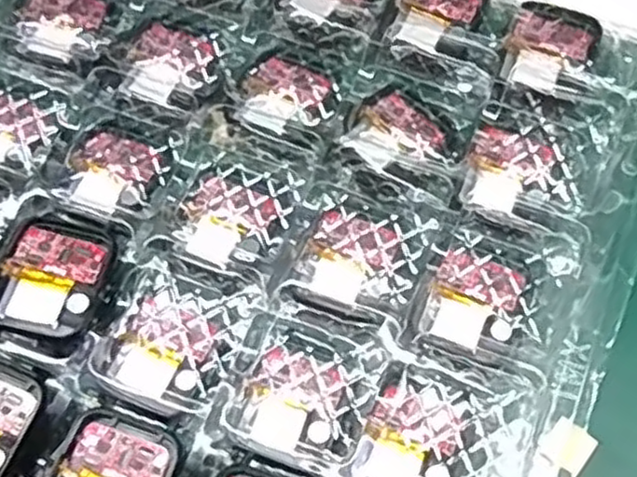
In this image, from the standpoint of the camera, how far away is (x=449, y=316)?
0.253 metres

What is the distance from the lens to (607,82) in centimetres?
27.5

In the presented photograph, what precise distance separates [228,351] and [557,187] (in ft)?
0.434

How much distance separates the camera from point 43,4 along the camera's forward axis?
0.312 m

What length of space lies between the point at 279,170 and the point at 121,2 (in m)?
0.103

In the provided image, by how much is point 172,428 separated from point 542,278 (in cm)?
13.7

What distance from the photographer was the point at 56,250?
0.261 metres

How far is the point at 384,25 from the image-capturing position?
29.5 centimetres

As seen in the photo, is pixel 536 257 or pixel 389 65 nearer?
pixel 536 257

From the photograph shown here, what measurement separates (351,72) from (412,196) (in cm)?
5.8

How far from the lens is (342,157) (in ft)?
0.899

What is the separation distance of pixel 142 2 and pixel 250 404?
6.82 inches

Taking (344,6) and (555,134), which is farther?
(344,6)

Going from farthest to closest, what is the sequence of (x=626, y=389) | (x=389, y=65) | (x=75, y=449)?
(x=389, y=65) > (x=626, y=389) > (x=75, y=449)

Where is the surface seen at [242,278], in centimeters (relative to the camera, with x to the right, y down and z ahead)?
(-2.7, 1.5, 26.1)

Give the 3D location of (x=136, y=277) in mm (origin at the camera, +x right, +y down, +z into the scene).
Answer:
(-65, 14, 261)

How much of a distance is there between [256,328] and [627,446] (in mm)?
137

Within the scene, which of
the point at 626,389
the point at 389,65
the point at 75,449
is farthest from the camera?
the point at 389,65

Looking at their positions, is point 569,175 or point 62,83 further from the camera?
point 62,83

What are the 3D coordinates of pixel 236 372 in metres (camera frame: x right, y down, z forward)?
(-0.028, 0.047, 0.249)

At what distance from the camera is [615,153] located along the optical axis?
0.258 m

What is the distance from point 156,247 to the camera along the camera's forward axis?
0.870 feet

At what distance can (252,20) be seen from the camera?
11.73 inches
